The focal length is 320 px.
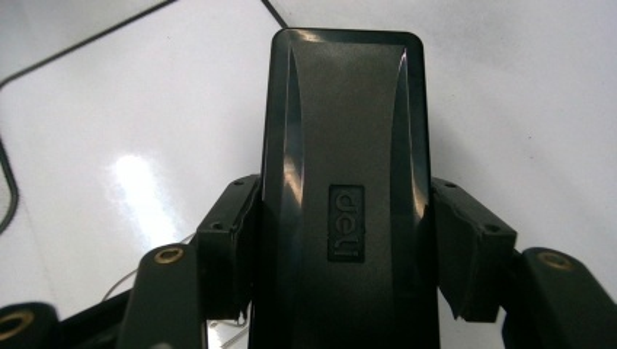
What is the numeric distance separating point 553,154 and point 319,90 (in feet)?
0.436

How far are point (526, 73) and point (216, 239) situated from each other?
0.178 meters

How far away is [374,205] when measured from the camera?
77mm

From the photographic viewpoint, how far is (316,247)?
0.075 metres

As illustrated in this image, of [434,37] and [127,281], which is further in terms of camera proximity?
[434,37]

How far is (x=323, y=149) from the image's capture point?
3.13 inches

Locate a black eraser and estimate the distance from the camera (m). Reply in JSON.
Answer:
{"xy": [348, 181], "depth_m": 0.077}

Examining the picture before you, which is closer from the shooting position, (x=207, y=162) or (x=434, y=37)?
(x=207, y=162)

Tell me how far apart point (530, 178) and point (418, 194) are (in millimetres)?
103

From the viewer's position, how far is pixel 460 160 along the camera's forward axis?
15.1 cm

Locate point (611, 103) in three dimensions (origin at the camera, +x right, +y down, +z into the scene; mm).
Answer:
(151, -35, 156)

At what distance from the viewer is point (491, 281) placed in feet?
0.207

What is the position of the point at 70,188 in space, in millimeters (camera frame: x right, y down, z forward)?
(-116, 7, 153)

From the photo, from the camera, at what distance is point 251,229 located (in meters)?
0.074

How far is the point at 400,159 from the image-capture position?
79 millimetres

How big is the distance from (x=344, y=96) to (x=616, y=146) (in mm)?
153

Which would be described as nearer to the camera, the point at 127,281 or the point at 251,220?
the point at 251,220

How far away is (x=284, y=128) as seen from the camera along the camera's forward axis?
81mm
